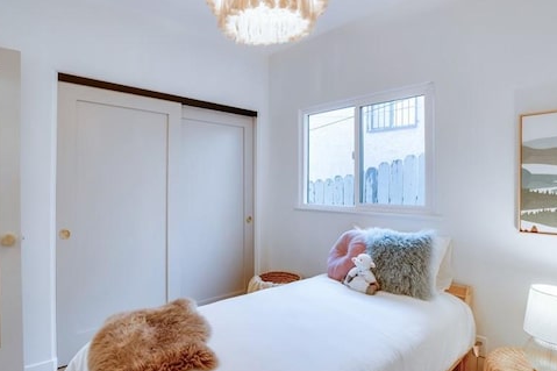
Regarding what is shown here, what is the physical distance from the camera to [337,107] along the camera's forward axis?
2908 millimetres

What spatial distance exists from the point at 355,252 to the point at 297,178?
3.90 feet

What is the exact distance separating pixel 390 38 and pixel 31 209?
296 cm

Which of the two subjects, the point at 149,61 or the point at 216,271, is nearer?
the point at 149,61

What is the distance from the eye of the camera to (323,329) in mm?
1490

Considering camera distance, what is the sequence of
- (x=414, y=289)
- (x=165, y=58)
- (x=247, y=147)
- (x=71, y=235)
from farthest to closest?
1. (x=247, y=147)
2. (x=165, y=58)
3. (x=71, y=235)
4. (x=414, y=289)

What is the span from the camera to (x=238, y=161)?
3.34 m

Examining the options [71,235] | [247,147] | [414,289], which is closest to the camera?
[414,289]

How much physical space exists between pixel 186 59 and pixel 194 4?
53cm

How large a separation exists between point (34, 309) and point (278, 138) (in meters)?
2.55

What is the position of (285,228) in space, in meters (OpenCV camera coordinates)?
(0.07, 0.47, 3.31)

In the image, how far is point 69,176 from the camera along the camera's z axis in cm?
225

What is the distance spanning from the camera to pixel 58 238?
221 cm

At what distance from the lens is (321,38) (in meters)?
2.99

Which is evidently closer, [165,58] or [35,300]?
[35,300]

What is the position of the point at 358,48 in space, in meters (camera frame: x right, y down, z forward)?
(0.69, -1.19, 2.70)

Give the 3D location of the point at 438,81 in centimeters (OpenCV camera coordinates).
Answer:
(115, -74, 224)

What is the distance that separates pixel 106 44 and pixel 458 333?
10.4 ft

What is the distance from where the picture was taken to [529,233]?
6.07ft

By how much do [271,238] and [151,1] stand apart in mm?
2482

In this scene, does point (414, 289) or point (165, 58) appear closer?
point (414, 289)

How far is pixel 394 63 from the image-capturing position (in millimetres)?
2480

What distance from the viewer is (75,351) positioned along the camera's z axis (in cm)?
227
